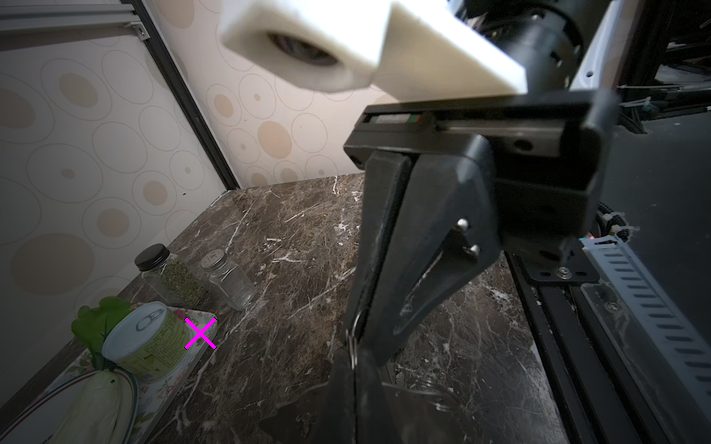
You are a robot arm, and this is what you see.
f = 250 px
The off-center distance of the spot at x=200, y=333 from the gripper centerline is 8.7 in to the left.
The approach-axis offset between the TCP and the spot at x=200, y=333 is 7.9 in.
